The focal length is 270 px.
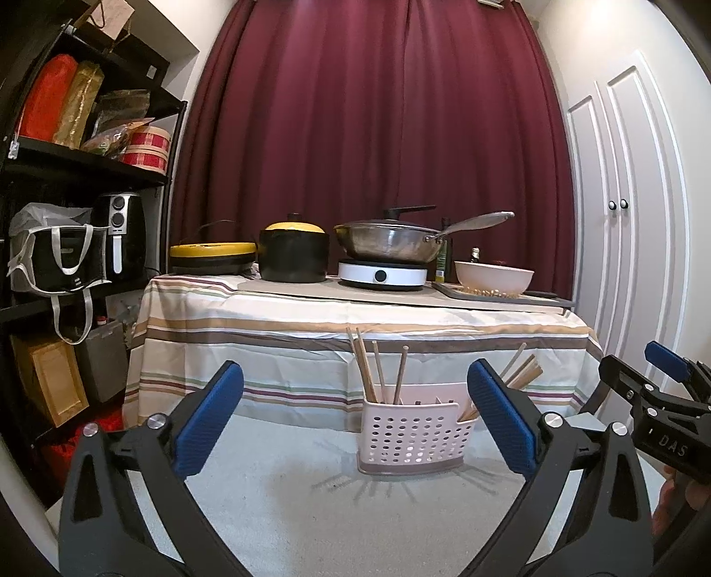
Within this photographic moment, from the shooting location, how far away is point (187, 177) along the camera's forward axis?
0.963m

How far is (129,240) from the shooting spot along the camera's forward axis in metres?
0.679

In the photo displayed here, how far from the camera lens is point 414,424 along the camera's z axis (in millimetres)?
356

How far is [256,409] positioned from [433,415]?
452 mm

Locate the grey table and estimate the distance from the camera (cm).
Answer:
[289,511], 27.6 cm

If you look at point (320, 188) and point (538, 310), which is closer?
point (538, 310)

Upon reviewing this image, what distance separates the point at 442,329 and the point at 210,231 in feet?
3.288

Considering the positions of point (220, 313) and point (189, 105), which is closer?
point (220, 313)

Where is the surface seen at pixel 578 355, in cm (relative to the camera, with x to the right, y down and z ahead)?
(56.7, 17.4, 51.4)

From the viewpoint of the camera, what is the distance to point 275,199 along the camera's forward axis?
105.5 centimetres

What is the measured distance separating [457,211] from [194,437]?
44.63 inches

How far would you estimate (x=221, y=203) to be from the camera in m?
1.040

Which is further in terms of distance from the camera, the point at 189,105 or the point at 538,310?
the point at 189,105

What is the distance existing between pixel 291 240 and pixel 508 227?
2.912ft

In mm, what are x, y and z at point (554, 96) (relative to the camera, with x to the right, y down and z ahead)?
(914, -877, 773)

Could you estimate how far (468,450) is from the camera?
0.419m

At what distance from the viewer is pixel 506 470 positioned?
0.347 m

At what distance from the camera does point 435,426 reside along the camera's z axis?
358 mm
